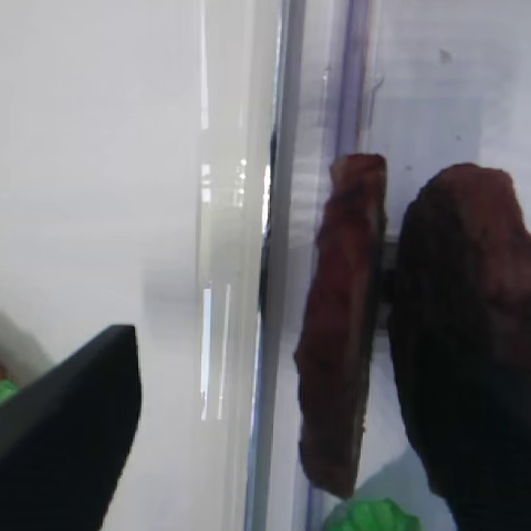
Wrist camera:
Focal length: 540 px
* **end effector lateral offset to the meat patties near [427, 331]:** 32 millimetres right
